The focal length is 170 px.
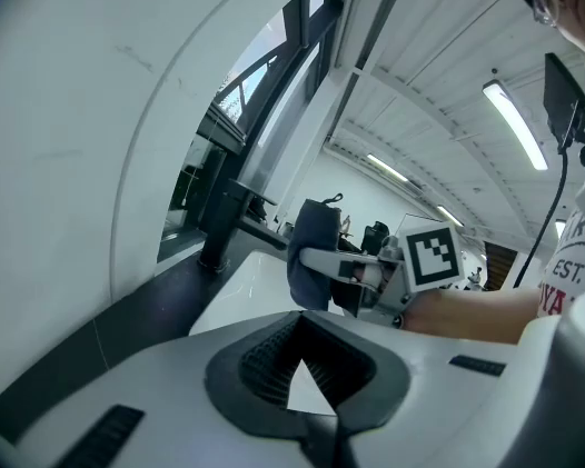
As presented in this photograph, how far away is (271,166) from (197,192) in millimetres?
1084

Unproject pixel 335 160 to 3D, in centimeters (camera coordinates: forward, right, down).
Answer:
(398.6, 108.2, -187.3)

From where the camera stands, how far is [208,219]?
1.062m

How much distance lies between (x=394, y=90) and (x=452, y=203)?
11.950ft

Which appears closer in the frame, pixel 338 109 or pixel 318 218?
pixel 318 218

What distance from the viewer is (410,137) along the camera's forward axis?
8.014 feet

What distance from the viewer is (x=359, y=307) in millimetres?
183

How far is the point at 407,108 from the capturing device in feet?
6.041

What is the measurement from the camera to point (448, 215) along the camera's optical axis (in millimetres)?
3751

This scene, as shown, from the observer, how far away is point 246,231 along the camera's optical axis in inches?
12.28

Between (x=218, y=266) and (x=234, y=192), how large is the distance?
15.4 centimetres

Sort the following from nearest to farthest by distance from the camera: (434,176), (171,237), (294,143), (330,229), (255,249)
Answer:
(330,229)
(255,249)
(171,237)
(294,143)
(434,176)

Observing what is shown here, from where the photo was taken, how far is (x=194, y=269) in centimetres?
29.9

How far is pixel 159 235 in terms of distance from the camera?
0.241 meters

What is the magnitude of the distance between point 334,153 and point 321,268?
4357mm

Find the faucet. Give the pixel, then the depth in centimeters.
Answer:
(215,225), 30.9 centimeters

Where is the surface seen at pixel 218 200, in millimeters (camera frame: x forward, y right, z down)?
(1032, -479, -214)

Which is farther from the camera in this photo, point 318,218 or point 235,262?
point 235,262
